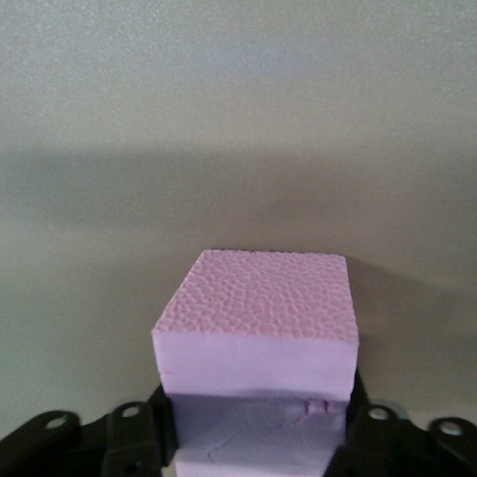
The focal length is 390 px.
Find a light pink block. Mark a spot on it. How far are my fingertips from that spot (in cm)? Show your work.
Where the fingertips would meet: pixel (267, 388), depth ≈ 16.4 cm
Light pink block: pixel (255, 323), depth ≈ 11.5 cm
Ahead = object depth − fingertip depth = 11.5 − 16.4 = -4.9 cm
Right of the fingertips ≈ 0.0 cm
Down from the fingertips ≈ -3.8 cm
Total distance = √(ahead² + right² + down²) = √((-4.9)² + 0.0² + (-3.8)²) = 6.2 cm
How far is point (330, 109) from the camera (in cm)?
13.8
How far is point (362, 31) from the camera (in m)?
0.128
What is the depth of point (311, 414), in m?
0.121
